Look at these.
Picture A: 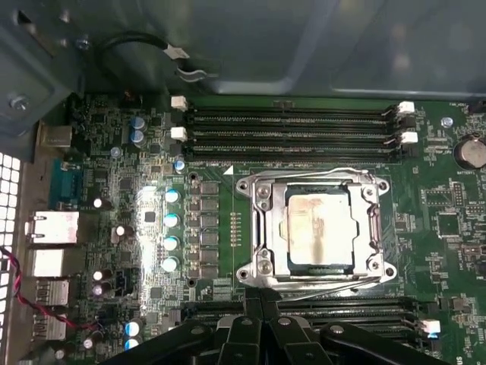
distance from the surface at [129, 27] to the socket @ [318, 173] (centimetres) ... 13.6
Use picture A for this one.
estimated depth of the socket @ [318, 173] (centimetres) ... 19.8
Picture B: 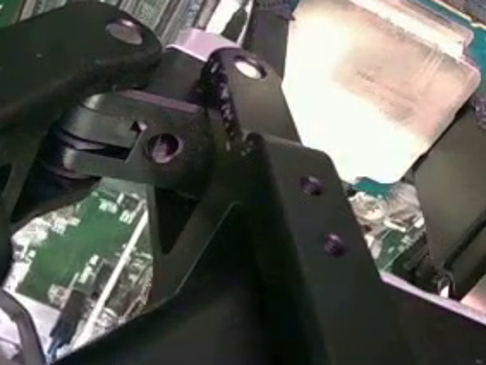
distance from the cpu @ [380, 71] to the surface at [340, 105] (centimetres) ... 1.2
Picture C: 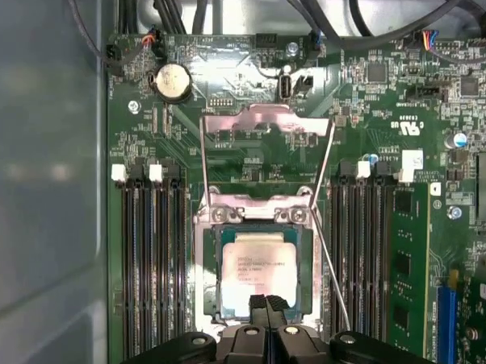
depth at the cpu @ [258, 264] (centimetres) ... 18.5
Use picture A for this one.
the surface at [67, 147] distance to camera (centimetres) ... 16.9
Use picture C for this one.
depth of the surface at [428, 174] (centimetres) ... 19.4
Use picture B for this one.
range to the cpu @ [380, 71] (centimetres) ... 13.8
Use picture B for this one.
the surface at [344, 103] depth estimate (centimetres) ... 14.5
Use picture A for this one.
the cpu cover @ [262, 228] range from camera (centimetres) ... 18.9
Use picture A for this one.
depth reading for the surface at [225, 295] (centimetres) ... 18.5
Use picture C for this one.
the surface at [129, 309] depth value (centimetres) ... 19.0
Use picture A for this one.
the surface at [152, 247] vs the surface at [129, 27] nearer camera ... surface at [129, 27]
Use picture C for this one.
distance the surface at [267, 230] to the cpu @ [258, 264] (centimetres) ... 2.1
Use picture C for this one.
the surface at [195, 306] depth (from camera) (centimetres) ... 19.1
